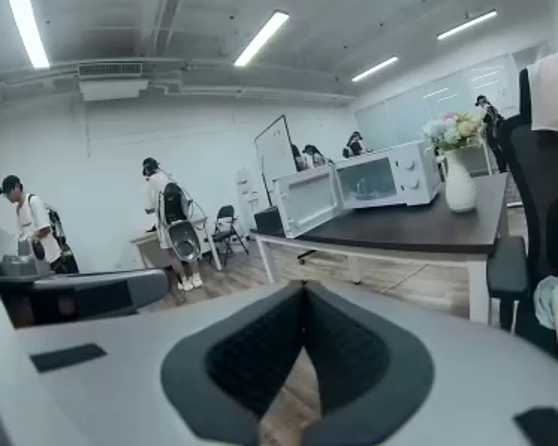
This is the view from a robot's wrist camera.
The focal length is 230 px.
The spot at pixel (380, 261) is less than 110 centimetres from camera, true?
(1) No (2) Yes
1
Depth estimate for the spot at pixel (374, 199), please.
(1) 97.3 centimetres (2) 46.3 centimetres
1
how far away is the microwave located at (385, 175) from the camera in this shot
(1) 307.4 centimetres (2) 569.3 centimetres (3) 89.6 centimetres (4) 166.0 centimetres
3
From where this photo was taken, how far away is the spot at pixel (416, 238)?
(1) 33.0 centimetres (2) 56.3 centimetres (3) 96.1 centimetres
2
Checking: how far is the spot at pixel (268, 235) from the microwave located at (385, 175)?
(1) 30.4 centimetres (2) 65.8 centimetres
2
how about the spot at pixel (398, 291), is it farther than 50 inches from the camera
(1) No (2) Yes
2
